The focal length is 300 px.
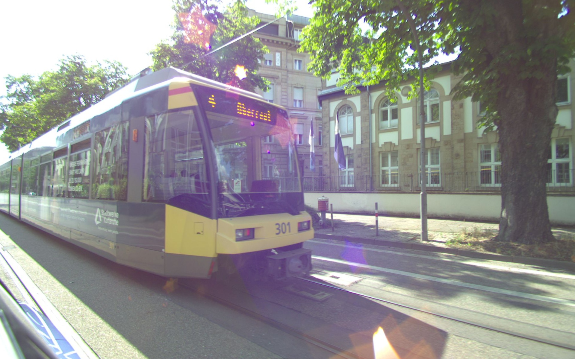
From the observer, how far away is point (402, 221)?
11185mm

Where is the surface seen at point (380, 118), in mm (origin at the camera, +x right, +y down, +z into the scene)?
(6489, -3919, 19887)

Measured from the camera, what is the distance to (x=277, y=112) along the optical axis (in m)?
4.62

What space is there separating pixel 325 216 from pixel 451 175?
49.3 feet

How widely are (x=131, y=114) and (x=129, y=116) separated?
7cm

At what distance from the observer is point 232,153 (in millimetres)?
3523

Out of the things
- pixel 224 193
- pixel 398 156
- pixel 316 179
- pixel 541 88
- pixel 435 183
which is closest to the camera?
pixel 224 193

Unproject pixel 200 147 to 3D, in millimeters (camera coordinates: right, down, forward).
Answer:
(-2109, -784, 7638)

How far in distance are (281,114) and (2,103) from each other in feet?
152

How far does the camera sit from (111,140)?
8.36 meters

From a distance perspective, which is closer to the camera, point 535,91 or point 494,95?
point 535,91

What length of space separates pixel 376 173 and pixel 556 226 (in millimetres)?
13213

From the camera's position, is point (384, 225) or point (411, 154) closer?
point (384, 225)

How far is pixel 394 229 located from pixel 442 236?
1.66 metres

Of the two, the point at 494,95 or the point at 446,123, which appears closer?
the point at 494,95

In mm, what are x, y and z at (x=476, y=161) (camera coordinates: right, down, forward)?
(10274, -877, 15919)

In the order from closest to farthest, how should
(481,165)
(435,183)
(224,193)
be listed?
(224,193) → (481,165) → (435,183)

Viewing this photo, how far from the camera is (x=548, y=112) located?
20.6 ft

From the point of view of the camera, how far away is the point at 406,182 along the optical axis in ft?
60.1

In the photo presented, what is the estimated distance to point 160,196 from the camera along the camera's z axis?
4.26 metres

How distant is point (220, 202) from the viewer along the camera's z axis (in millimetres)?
3491

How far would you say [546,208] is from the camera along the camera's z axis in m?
6.42

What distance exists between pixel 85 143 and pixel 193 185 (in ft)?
15.5
